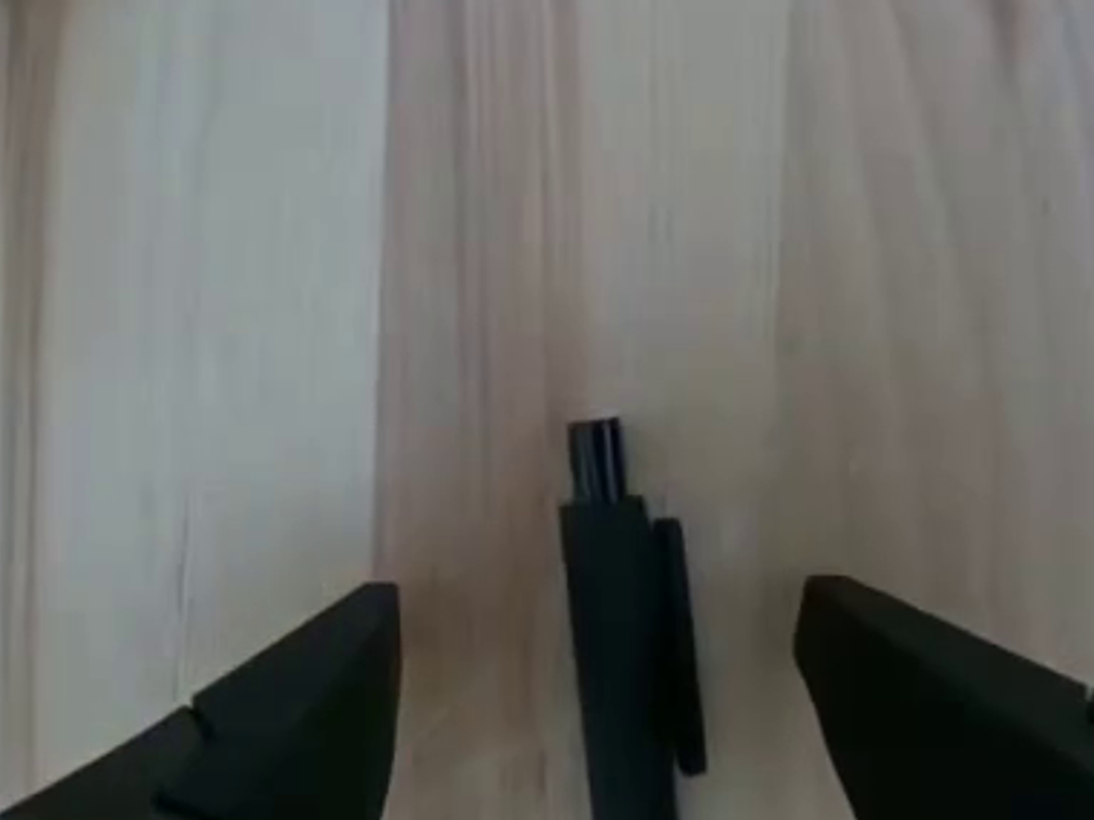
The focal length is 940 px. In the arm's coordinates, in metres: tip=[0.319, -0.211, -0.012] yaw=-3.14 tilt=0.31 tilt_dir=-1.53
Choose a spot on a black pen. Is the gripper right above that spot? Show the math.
Black pen: at (626, 697)
Spot straight below the gripper: (598, 609)
Offset right in the picture ≈ 0.003 m
Offset up in the picture ≈ -0.010 m
Picture right, in the arm's axes = (cos(yaw), sin(yaw)) = (cos(-3.14), sin(-3.14)) = (-1.000, -0.002)
Picture up, in the arm's axes = (-sin(yaw), cos(yaw)) = (0.002, -1.000)
Move = offset right × picture right + offset up × picture up = 0.003 × (-1.000, -0.002) + (-0.010) × (0.002, -1.000) = (-0.003, 0.010) m
New position = tip + move = (0.319, -0.211) + (-0.003, 0.010) = (0.316, -0.201) m
Distance to move = √((-0.003)² + 0.010²) = 0.010 m
Lined up (within 0.02 m)? 0.010 < 0.02, so yes
